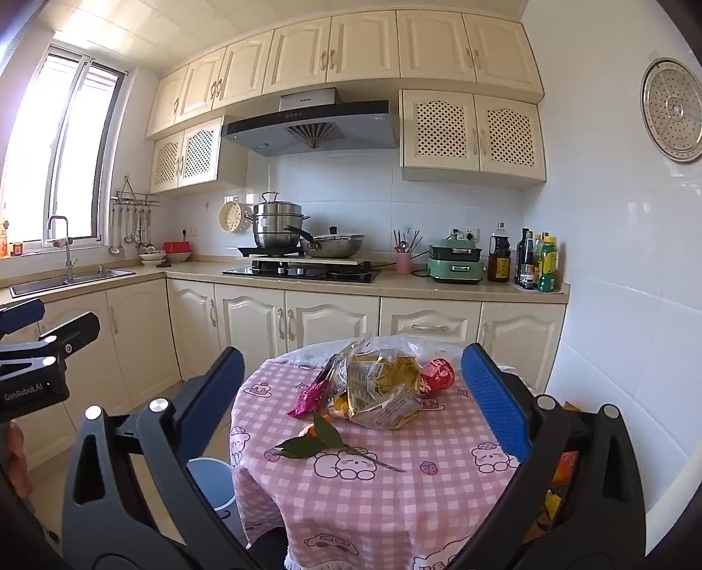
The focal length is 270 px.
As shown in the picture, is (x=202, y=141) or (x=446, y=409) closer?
(x=446, y=409)

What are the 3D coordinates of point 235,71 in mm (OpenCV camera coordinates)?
(-707, -1200, 1193)

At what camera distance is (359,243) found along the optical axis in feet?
4.321

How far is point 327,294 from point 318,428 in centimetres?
77.8

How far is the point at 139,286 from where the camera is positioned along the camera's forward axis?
3.547ft

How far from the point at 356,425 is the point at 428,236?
1.284 metres

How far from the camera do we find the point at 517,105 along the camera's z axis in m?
1.008

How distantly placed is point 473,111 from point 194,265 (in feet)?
6.121

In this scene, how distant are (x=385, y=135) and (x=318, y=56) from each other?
581mm

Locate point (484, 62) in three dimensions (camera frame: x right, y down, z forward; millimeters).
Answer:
(647, -1018, 915)

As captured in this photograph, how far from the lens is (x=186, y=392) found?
73 mm

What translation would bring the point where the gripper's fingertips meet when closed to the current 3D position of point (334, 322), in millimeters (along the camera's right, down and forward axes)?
(-77, 175, 953)

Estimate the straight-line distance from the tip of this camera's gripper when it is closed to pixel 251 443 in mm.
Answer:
290

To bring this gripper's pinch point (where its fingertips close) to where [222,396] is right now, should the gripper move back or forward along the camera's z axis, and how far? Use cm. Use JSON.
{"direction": "back", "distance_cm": 4.2}

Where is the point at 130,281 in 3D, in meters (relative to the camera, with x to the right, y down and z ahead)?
(-1.118, 0.058, 1.016)

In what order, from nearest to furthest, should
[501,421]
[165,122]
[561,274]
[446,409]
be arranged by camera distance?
[501,421] < [446,409] < [561,274] < [165,122]

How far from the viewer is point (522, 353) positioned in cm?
93.1

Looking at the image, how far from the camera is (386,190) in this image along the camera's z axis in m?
1.520

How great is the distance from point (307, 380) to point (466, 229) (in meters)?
1.285

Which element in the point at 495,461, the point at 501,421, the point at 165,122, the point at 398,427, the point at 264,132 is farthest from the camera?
the point at 165,122

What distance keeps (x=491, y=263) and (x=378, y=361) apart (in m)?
1.016

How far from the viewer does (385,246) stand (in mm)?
1544

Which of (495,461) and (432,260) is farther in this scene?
(432,260)

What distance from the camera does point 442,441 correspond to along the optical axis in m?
0.306

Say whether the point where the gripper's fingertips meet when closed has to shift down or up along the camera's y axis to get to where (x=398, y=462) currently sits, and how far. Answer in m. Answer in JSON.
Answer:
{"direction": "down", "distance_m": 0.204}

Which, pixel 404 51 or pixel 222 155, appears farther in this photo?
pixel 222 155

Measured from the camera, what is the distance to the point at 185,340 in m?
1.301
